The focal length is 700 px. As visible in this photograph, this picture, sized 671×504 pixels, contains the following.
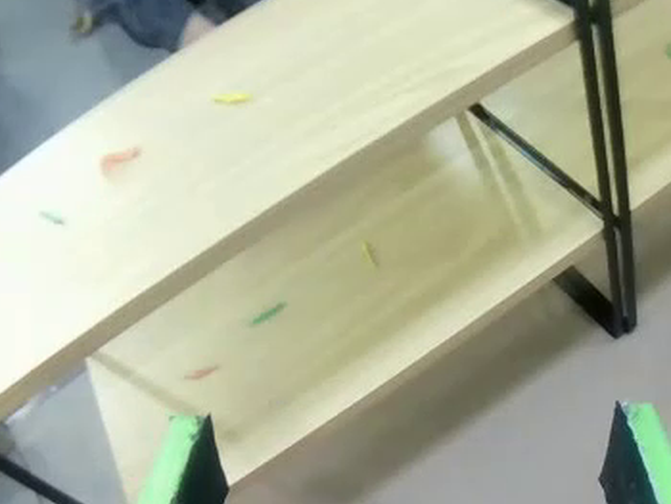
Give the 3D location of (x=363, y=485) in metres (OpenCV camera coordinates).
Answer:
(0.022, 0.205, 0.587)

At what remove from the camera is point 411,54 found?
36.6cm

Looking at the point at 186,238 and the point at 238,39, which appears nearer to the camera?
the point at 186,238

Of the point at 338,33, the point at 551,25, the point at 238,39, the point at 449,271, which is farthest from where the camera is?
the point at 449,271

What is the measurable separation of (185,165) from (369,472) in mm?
342

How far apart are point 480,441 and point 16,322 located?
389mm

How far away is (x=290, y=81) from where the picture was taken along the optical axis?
0.390 metres

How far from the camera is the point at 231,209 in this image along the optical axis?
341 millimetres

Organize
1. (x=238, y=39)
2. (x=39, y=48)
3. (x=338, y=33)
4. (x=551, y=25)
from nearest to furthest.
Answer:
(x=551, y=25) < (x=338, y=33) < (x=238, y=39) < (x=39, y=48)

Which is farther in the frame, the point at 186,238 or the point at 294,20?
the point at 294,20

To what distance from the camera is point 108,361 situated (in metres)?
0.566

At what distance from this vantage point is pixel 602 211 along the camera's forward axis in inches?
17.91

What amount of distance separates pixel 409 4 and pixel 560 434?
14.45 inches

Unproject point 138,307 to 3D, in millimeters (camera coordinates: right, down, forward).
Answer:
(-97, 27, 335)

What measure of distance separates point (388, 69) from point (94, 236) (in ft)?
0.607

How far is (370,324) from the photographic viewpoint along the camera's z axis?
493 mm

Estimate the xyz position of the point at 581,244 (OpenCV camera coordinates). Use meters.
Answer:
(0.173, -0.005, 0.468)

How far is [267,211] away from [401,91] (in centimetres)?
9.3

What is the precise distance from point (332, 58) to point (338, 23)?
37 millimetres

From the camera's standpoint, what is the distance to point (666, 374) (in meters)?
0.541

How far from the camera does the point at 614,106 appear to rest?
1.241 feet

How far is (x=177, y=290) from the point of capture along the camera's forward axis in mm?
338

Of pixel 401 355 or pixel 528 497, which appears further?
pixel 528 497
